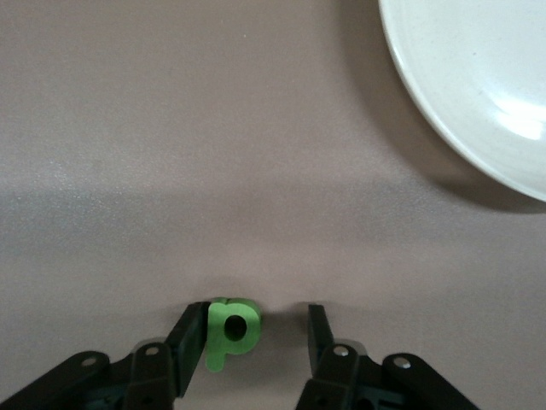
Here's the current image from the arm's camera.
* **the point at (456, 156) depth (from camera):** 153 mm
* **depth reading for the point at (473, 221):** 155 mm
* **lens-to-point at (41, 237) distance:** 149 mm
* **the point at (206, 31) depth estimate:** 148 mm
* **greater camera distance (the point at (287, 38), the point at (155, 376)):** The point at (287, 38)
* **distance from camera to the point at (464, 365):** 157 mm
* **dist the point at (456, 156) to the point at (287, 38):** 96 mm
